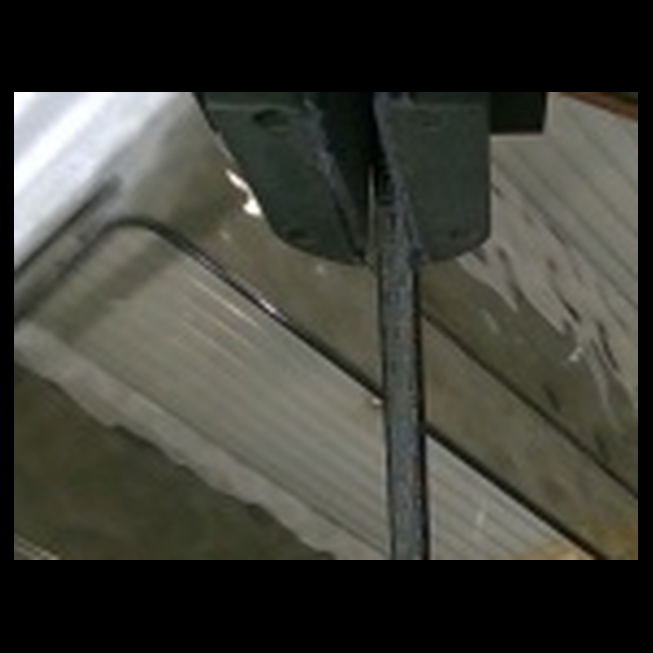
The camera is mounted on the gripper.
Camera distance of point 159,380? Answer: roughly 14.7 in
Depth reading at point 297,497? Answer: roughly 16.2 in
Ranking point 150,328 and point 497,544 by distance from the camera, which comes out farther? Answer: point 497,544
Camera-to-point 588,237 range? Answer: roughly 11.0 in
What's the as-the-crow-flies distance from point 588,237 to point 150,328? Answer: roughly 6.4 in
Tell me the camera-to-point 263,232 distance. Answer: roughly 9.0 in
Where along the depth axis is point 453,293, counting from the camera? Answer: roughly 8.9 in
